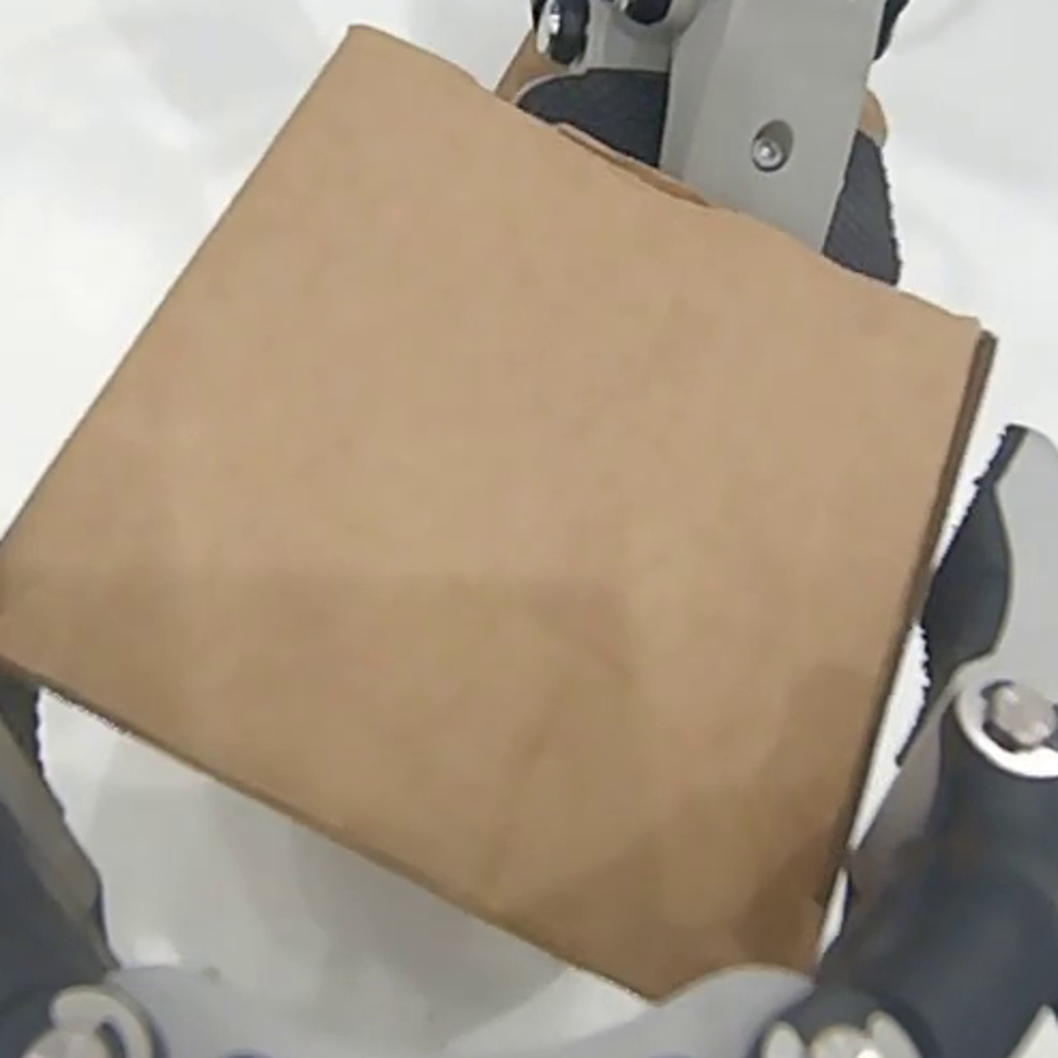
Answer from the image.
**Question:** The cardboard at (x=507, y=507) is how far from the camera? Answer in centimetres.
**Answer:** roughly 10.1 centimetres

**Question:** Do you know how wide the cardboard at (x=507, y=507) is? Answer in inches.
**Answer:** roughly 3.2 inches

